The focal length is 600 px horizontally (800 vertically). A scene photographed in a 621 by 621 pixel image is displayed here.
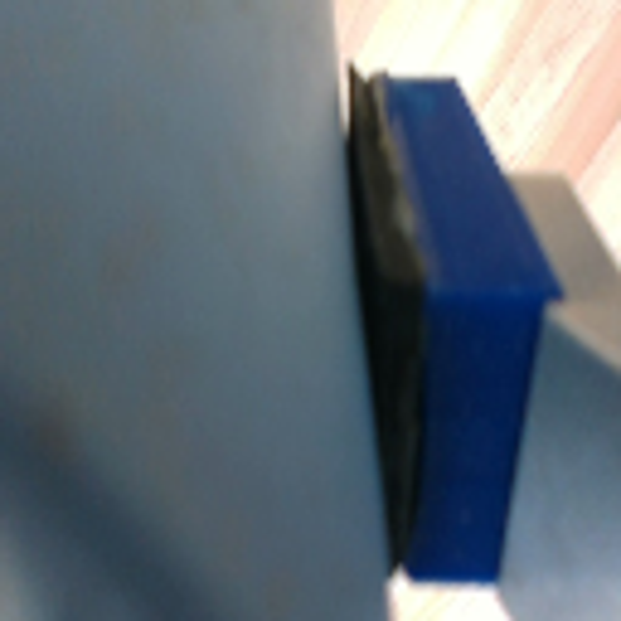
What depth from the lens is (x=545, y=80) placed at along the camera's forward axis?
1.079 ft

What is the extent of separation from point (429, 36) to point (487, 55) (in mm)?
33

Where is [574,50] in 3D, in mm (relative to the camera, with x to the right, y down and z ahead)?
(141, -104, 324)

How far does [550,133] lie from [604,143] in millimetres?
31

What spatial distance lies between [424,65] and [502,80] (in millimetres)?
43

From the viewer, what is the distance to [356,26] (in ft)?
1.03

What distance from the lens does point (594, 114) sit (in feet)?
1.10

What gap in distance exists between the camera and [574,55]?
0.33 metres

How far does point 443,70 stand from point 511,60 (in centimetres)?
3.6

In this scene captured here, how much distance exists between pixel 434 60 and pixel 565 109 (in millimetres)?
77

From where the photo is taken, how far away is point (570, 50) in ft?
1.06

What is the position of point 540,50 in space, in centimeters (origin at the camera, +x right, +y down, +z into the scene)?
(12.3, -10.3, 32.4)

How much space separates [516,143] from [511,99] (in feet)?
0.06

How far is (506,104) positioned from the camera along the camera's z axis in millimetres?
332

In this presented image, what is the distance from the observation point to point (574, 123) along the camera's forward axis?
1.106ft

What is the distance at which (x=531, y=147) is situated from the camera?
0.34 meters

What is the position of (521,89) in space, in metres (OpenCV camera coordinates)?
(0.115, -0.090, 0.330)

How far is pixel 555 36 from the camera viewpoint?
322mm
